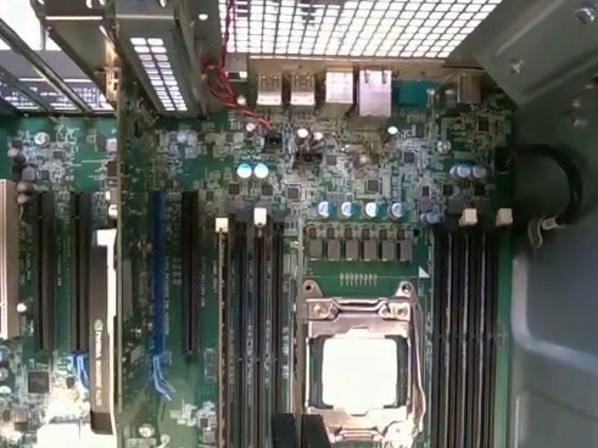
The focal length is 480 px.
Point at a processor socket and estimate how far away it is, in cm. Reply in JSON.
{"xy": [363, 348], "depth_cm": 27.2}
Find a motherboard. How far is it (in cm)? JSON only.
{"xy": [168, 283], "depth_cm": 27.3}
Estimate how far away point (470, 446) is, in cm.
28.0
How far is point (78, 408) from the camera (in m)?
0.273
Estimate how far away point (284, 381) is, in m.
0.275
